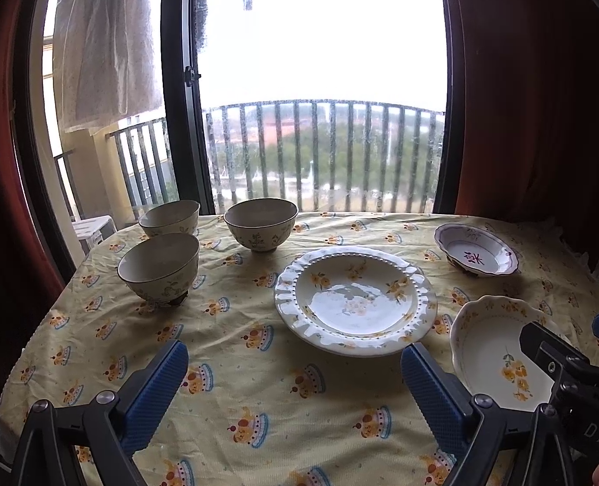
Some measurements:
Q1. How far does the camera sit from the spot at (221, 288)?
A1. Depth: 384 millimeters.

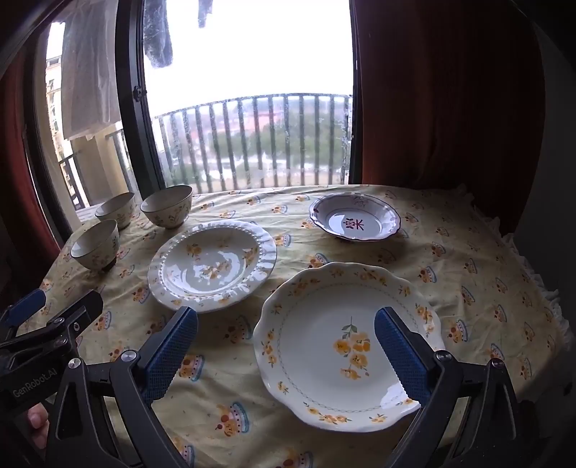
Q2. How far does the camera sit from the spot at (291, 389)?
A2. Depth: 181 millimeters.

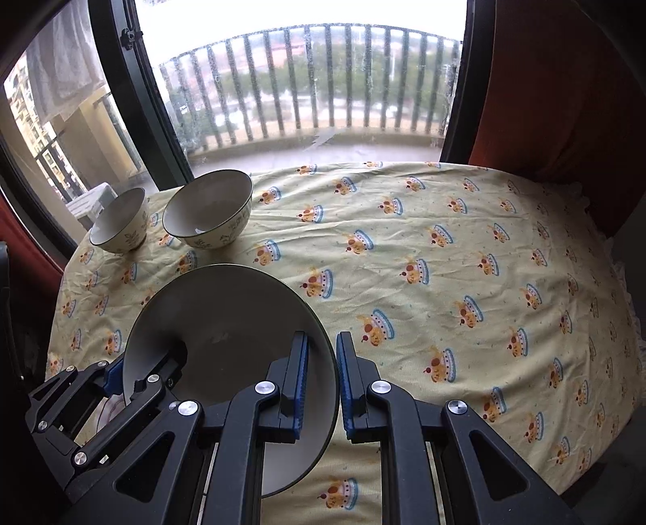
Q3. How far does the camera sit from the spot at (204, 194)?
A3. Depth: 317 millimeters.

